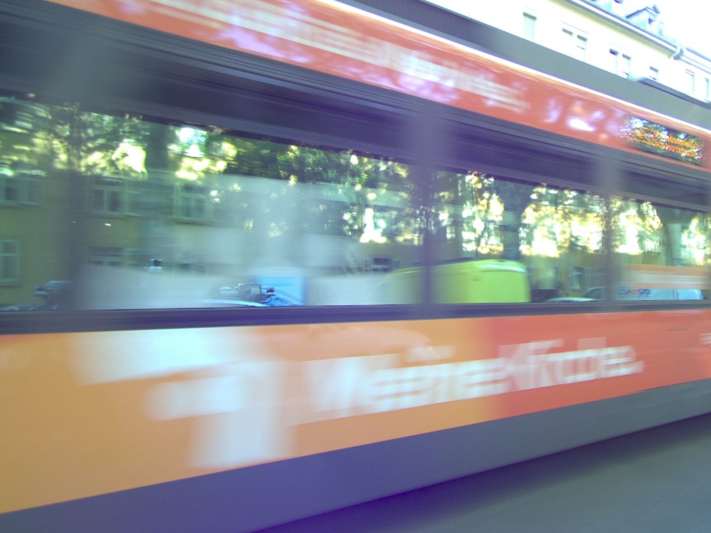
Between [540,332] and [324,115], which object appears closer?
[324,115]

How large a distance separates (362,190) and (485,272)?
4.34 feet

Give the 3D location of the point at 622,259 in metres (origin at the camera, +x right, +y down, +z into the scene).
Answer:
(2.24, -0.06, 3.76)

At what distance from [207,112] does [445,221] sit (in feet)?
4.83

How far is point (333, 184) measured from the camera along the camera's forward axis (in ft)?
8.25

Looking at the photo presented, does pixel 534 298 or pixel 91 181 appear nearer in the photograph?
pixel 91 181

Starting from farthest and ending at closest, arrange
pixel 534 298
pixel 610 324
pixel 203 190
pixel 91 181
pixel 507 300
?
pixel 610 324 > pixel 534 298 > pixel 507 300 > pixel 203 190 > pixel 91 181

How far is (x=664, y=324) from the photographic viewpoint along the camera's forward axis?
3.96 meters

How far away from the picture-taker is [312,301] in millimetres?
2419

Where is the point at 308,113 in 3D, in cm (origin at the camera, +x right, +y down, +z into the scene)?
(-25, -78, 248)

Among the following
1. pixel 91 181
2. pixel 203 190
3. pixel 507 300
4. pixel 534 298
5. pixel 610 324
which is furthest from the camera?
pixel 610 324

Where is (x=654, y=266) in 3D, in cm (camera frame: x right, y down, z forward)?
(264, 0, 394)

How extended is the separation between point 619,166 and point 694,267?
5.01 feet

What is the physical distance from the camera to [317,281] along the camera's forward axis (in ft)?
8.07

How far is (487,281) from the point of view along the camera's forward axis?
3.23 meters

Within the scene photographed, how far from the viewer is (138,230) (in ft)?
6.72

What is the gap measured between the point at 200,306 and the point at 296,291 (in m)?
0.55

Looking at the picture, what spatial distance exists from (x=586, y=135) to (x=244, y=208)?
2.76 metres

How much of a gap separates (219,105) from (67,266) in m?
0.98

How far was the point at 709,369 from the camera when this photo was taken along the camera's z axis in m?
4.38

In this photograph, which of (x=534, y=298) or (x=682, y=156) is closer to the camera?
(x=534, y=298)

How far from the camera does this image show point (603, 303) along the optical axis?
11.6ft

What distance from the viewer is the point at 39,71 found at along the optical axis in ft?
6.24
